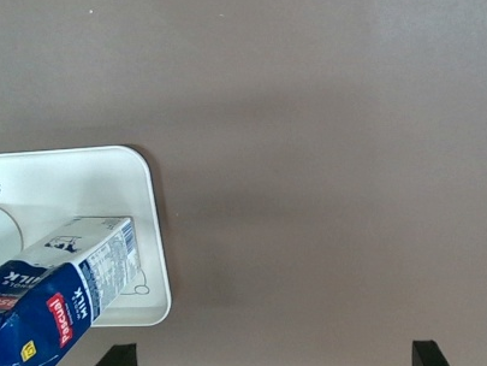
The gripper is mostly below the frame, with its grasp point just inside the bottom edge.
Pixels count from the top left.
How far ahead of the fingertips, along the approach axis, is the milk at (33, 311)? approximately 0.200 m
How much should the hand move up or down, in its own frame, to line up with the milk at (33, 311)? down: 0.068 m
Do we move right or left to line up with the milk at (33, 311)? left
